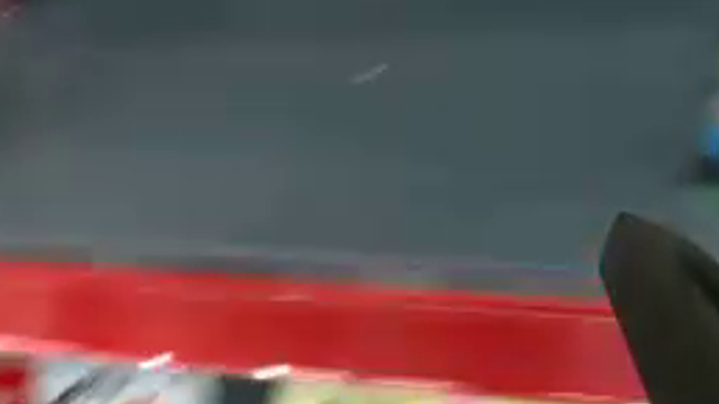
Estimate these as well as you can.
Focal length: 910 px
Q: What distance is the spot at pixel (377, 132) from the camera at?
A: approximately 0.364 m
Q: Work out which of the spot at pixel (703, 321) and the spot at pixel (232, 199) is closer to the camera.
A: the spot at pixel (703, 321)
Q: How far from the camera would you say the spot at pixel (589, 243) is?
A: approximately 0.317 m
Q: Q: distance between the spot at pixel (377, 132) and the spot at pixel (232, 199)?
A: approximately 0.062 m
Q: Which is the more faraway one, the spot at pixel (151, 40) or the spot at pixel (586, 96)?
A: the spot at pixel (151, 40)
